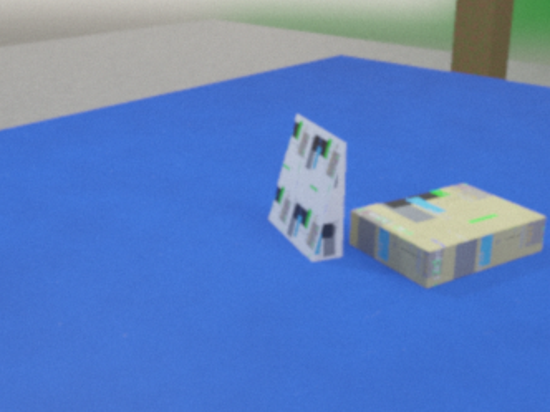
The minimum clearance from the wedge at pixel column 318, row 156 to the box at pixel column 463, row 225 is 0.5 inches.
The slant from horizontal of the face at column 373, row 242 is 90 degrees.
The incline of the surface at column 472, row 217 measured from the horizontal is 0 degrees.
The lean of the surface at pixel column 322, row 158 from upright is 16 degrees.
